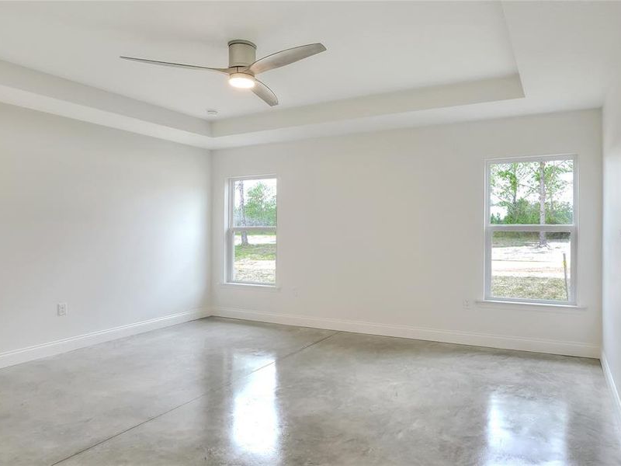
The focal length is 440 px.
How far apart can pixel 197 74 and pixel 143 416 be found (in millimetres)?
2791

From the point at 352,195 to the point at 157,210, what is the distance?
2473mm

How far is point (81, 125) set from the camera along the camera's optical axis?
4673 millimetres

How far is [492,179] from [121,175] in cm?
418

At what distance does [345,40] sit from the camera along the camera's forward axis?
3.20 m

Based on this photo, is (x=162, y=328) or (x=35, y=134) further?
(x=162, y=328)

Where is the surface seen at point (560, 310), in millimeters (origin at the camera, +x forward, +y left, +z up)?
(4347, -2468, -761)

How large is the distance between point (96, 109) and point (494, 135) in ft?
13.2

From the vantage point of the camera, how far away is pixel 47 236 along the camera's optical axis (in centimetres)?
438

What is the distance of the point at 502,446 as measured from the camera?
8.30ft

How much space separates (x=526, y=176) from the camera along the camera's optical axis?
4596 millimetres

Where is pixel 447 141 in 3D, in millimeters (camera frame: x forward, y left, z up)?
(4863, -1512, 1007)

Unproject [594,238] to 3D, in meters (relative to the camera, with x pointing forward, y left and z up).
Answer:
(4.24, -2.73, -0.06)

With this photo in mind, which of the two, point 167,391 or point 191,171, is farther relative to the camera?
point 191,171

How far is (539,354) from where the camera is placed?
4.33 m

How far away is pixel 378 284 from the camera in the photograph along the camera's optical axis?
525 cm

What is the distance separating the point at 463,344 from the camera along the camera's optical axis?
4.74 meters

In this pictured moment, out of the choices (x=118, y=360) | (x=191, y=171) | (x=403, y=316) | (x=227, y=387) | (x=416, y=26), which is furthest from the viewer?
(x=191, y=171)

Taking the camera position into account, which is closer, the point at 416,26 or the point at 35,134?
the point at 416,26

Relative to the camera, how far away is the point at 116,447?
8.29 feet

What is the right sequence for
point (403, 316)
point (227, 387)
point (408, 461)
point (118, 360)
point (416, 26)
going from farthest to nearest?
point (403, 316)
point (118, 360)
point (227, 387)
point (416, 26)
point (408, 461)

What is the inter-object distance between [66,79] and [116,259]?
203cm

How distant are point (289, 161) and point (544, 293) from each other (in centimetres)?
337
